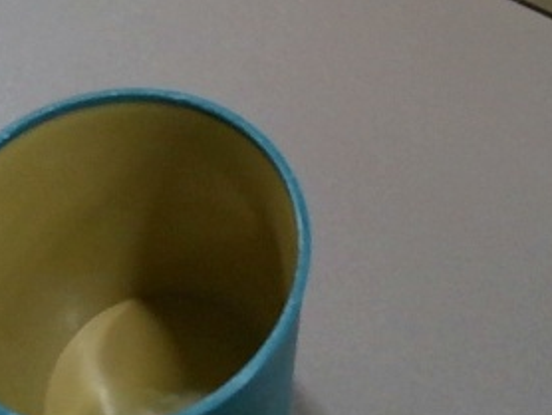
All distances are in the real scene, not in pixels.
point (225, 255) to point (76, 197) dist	4.8 cm
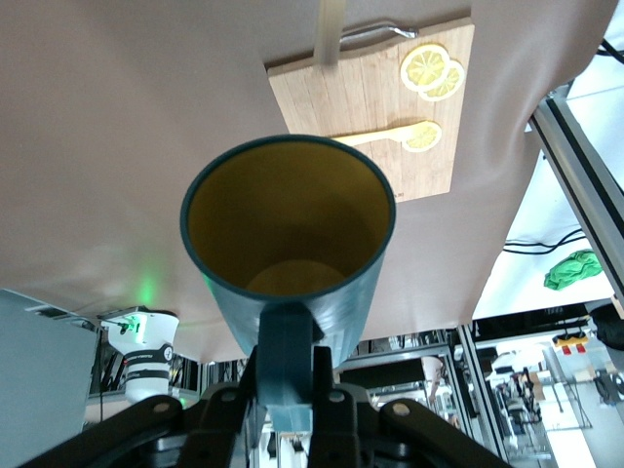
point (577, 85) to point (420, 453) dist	62.3 cm
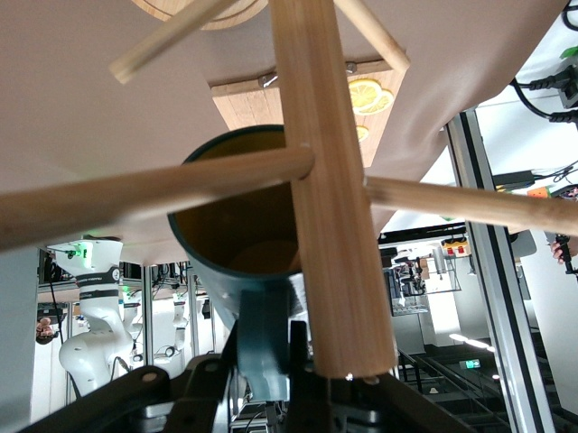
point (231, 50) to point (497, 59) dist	33.0 cm
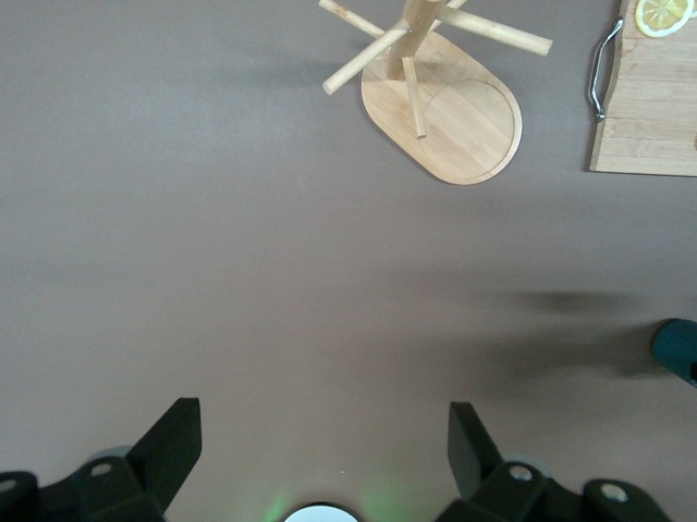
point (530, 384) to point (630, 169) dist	32.8 cm
